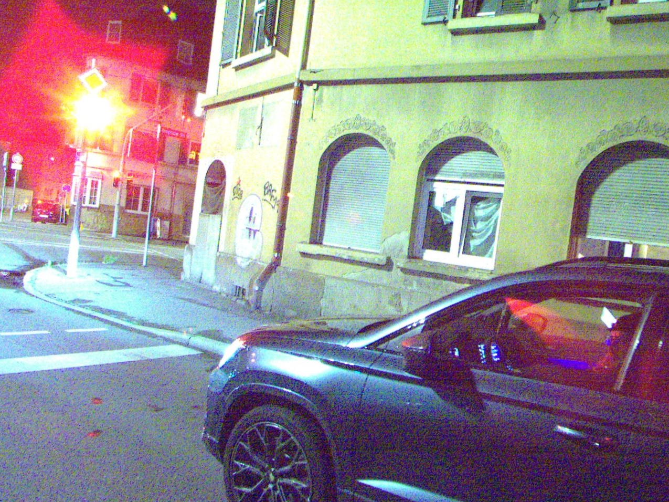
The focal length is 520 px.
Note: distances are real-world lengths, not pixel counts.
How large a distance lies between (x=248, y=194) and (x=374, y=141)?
3.03 m

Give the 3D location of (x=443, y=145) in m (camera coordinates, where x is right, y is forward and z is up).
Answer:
(1.62, 7.55, 1.50)

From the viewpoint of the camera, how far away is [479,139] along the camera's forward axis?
7.13 m

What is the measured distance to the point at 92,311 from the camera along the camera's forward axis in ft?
26.8

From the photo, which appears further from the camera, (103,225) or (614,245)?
(103,225)

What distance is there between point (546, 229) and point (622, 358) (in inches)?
166

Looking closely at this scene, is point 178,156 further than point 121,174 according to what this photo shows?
Yes

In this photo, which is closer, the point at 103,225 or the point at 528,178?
the point at 528,178

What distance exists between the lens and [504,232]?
22.6ft

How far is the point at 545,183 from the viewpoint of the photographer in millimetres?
6644

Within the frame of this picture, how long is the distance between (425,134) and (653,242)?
3.36 m

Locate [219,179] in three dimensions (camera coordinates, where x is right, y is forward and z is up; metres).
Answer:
(-2.61, 12.08, 1.57)

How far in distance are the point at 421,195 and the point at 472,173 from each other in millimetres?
828

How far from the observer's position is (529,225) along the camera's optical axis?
6.74 meters

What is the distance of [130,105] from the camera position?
3110 centimetres

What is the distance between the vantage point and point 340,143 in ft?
28.0

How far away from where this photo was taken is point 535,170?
6733mm

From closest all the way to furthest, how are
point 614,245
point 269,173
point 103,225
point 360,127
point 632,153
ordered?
point 632,153 → point 614,245 → point 360,127 → point 269,173 → point 103,225

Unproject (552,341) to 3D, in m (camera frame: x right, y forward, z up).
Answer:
(1.42, 3.27, -0.57)

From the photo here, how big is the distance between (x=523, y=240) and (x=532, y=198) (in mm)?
558

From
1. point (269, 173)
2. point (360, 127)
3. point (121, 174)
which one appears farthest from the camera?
point (121, 174)

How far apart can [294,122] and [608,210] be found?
5076 millimetres

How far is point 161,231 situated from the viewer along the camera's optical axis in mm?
32426
